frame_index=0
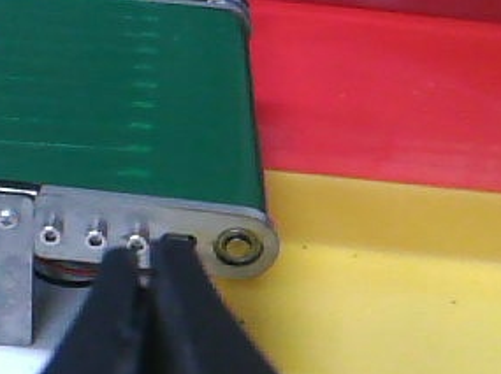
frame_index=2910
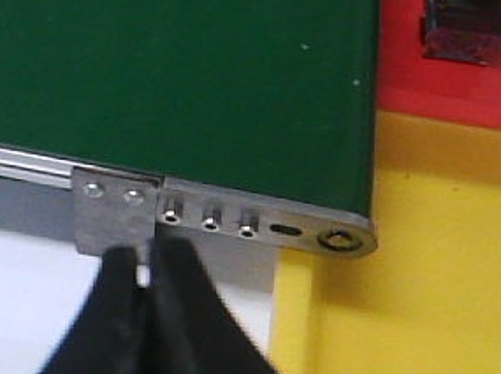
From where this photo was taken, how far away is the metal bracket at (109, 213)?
34.0 centimetres
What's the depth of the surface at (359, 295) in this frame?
38.4 centimetres
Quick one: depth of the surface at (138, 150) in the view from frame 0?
30.9 centimetres
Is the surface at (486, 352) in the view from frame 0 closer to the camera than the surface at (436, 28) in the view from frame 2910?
Yep
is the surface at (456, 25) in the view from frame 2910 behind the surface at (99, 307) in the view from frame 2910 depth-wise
Yep
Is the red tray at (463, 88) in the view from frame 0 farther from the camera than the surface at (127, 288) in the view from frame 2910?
Yep
